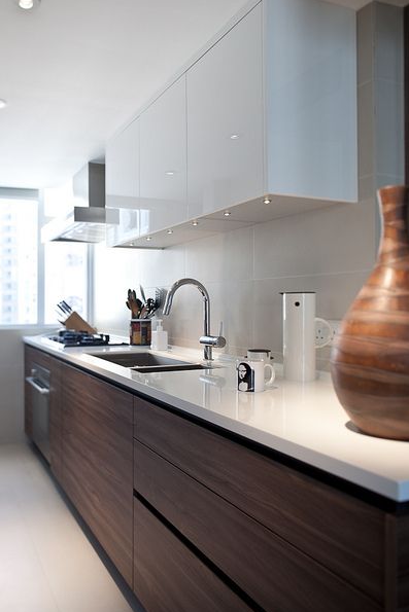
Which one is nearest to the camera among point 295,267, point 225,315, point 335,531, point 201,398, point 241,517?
point 335,531

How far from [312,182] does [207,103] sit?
0.60 meters

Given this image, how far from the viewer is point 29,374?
431cm

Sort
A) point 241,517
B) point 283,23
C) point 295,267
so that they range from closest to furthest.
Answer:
point 241,517 < point 283,23 < point 295,267

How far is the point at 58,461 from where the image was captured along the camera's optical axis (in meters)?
3.29

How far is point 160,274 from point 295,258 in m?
1.53

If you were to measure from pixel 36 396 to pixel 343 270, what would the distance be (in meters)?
2.66

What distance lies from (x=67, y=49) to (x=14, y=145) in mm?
1504

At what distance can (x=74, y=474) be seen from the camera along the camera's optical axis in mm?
2865

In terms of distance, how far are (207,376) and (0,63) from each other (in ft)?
5.50

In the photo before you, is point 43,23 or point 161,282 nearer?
point 43,23

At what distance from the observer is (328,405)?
58.4 inches

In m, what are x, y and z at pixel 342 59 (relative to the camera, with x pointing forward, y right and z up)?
(1.96, 0.47, 0.85)

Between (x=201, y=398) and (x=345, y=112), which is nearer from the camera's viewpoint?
(x=201, y=398)

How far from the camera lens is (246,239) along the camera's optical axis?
8.62 feet

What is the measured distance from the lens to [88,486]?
2583 mm

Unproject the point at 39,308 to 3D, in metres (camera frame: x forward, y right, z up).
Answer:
(5.05, -1.47, -0.02)

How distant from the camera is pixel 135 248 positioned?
357 cm

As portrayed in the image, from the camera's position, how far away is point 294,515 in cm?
107

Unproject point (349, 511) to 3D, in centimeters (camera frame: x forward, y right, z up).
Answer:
(93, 24, -34)

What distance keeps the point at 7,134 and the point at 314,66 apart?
7.41 ft

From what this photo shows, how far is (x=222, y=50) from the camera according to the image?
6.84 ft

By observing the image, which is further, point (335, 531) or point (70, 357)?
point (70, 357)
